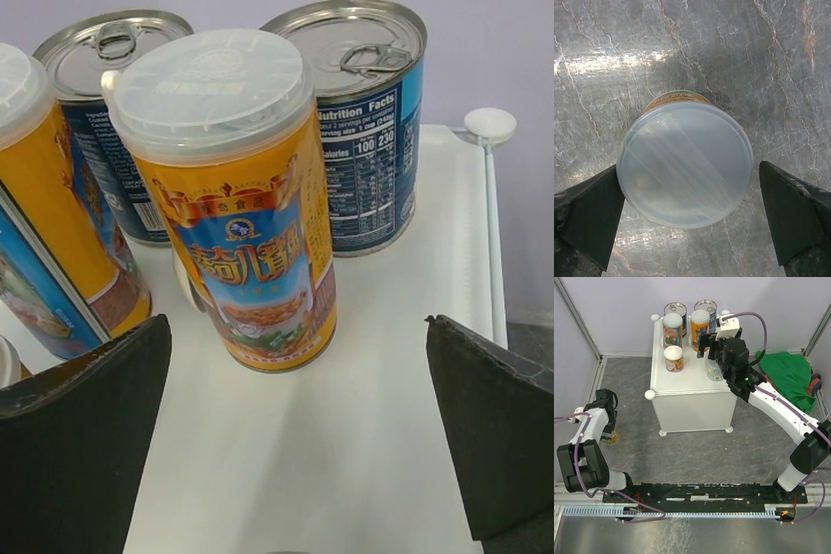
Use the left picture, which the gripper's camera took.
Please report the distance between the lens and the yellow can at pixel (227, 195). Give it in centimetres. Around 14.0 cm
Please tell me the depth of the round knob at pixel (490, 124) as seen from the camera. Give it in centimetres. Around 31.9 cm
Looking at the image, does the round knob at pixel (490, 124) sit to the right of the end effector? Yes
